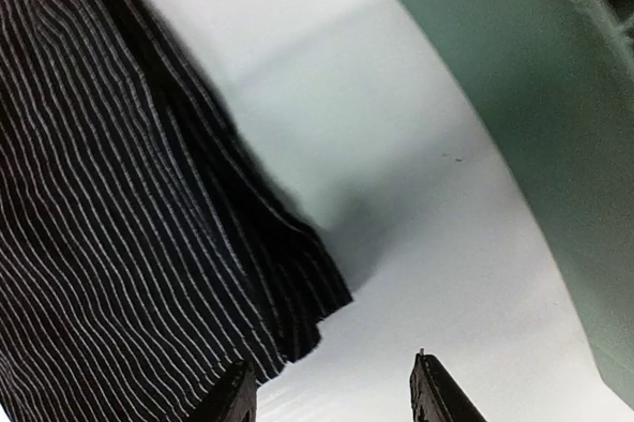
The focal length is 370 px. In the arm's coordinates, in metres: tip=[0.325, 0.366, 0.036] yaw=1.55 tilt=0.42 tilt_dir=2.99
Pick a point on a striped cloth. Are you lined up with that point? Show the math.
Striped cloth: pixel (155, 267)
Where the gripper would land: (327, 325)
Error right in the picture ≈ -0.063 m
Error up in the picture ≈ 0.024 m
Picture right, in the arm's axes = (cos(yaw), sin(yaw)) = (cos(1.55), sin(1.55)) = (0.021, 1.000)
Picture up, in the arm's axes = (-sin(yaw), cos(yaw)) = (-1.000, 0.021)
Move = error right × picture right + error up × picture up = -0.063 × (0.021, 1.000) + 0.024 × (-1.000, 0.021) = (-0.025, -0.062) m
Goal = tip + move = (0.325, 0.366) + (-0.025, -0.062) = (0.300, 0.304) m
Distance to move = √((-0.025)² + (-0.062)²) = 0.067 m
Lined up (within 0.02 m)? 0.067 ≥ 0.02, so no
